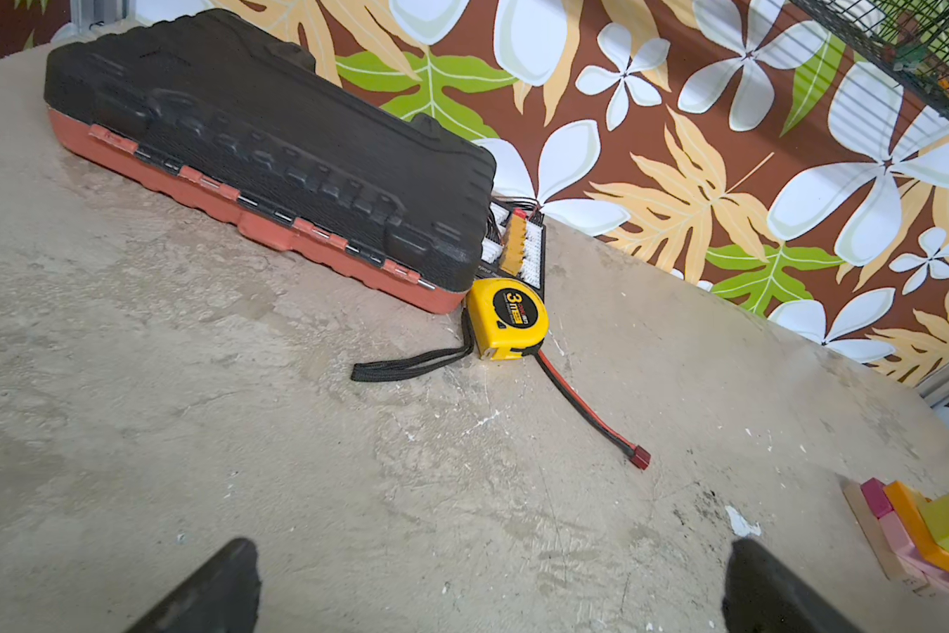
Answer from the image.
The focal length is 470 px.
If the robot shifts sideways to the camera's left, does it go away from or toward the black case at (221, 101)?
toward
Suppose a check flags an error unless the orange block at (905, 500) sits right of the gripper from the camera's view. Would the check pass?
yes
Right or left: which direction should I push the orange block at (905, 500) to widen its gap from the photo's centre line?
right
